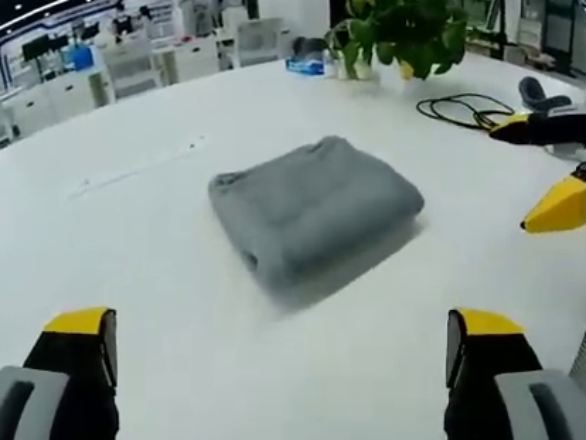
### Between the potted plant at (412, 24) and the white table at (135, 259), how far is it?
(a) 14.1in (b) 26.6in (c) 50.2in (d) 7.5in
b

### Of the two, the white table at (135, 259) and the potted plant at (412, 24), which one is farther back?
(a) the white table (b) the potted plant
b

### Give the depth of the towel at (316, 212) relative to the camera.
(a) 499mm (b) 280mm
b

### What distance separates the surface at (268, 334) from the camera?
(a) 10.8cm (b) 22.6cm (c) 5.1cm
b

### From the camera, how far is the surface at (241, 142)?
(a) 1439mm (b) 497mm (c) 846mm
b

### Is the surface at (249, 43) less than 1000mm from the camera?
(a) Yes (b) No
b

